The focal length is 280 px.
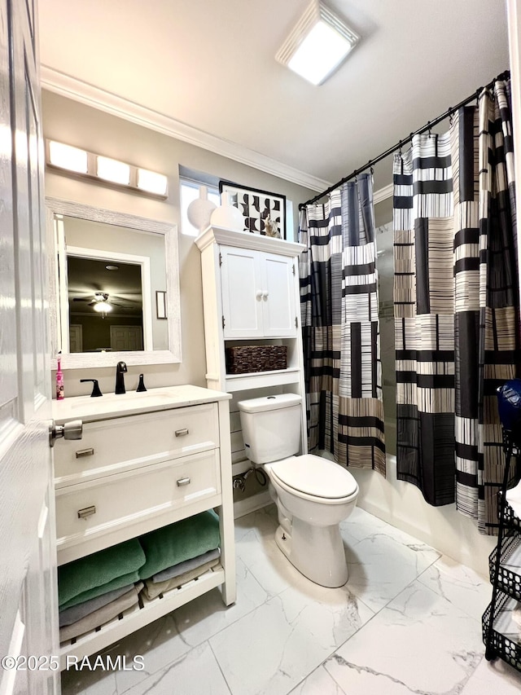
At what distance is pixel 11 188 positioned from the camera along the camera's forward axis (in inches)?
15.1

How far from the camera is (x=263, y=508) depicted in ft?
6.59

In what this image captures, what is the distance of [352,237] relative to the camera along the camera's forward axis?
1893 mm

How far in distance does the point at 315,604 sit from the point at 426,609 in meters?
0.47

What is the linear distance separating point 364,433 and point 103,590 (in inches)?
60.7

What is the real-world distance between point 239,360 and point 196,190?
1.19m

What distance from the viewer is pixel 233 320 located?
1732 millimetres

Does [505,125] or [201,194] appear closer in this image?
[505,125]

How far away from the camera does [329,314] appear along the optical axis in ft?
7.02

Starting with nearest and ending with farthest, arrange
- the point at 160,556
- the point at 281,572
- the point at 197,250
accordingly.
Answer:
the point at 160,556
the point at 281,572
the point at 197,250

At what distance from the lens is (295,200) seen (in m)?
2.28

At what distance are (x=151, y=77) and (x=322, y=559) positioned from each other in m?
2.52

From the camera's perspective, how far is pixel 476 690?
0.93 m

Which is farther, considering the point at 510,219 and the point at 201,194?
the point at 201,194

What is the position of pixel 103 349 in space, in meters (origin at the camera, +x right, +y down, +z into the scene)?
(-0.84, 0.01, 1.49)

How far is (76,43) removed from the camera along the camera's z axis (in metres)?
1.22

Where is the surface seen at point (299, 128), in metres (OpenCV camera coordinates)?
(0.24, -1.37, 1.75)

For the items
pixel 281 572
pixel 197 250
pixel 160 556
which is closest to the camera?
pixel 160 556

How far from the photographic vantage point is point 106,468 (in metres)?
1.01

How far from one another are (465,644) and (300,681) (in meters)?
0.65

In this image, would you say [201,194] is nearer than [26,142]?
No

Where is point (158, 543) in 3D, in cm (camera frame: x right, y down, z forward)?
(-45, 86, 123)

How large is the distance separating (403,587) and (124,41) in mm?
2789
